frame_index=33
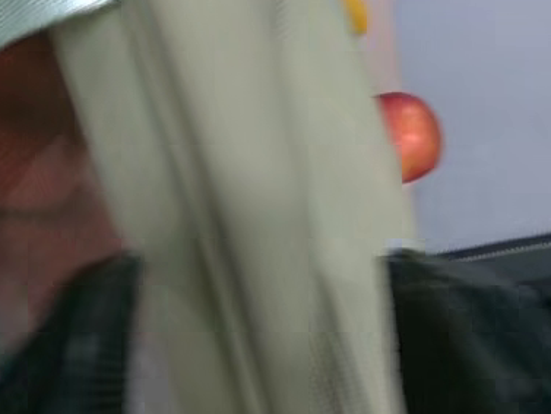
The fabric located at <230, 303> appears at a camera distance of 99 millimetres.
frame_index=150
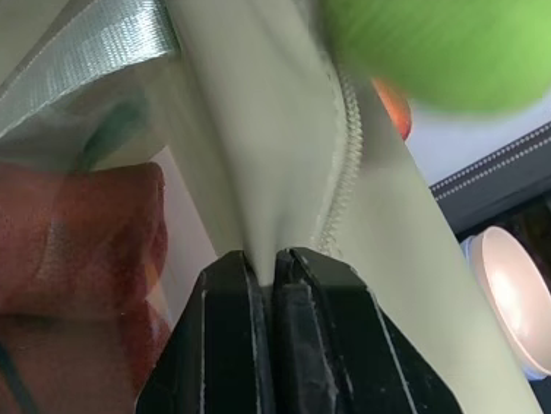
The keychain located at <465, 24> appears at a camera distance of 110 millimetres.
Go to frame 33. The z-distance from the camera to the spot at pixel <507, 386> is 67 millimetres.
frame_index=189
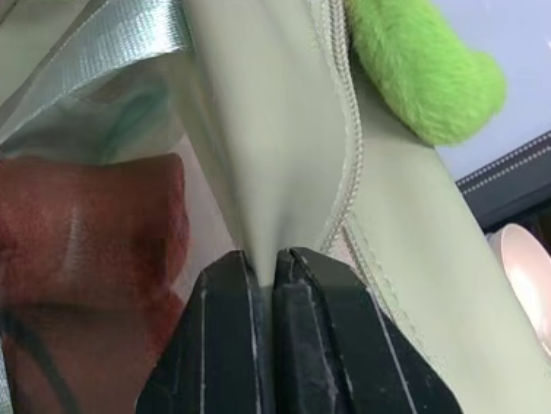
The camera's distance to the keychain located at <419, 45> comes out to 158 millimetres.
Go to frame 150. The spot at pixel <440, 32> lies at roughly 111 millimetres from the camera.
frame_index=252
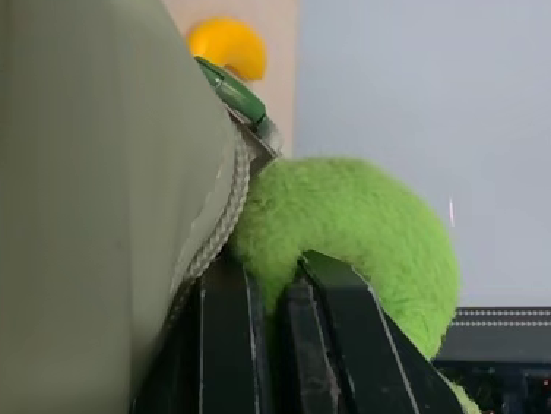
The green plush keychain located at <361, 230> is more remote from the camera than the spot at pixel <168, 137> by 20 millimetres.
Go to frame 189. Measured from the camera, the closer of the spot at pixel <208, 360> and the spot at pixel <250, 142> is the spot at pixel <208, 360>.
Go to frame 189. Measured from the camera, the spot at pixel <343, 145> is 115 millimetres away.
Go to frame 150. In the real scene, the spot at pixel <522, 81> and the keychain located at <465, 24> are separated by 15 millimetres, point to point.
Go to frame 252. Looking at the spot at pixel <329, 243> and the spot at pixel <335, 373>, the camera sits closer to the spot at pixel <335, 373>.
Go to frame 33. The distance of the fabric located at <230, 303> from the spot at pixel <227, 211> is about 16 millimetres.
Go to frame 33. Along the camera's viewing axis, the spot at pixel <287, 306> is 101 millimetres out.
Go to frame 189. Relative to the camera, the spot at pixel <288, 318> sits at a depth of 74 millimetres.
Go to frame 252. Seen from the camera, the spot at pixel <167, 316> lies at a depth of 76 millimetres.
